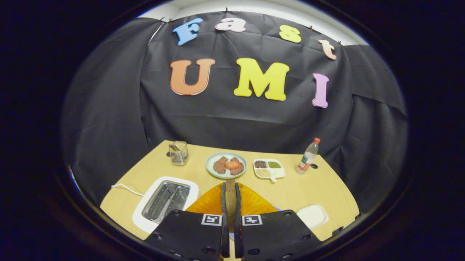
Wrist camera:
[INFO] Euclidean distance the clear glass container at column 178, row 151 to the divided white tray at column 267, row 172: 17 in
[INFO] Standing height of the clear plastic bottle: 9 in
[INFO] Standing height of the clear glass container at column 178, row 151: 5 in
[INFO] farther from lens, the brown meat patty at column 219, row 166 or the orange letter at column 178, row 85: the orange letter
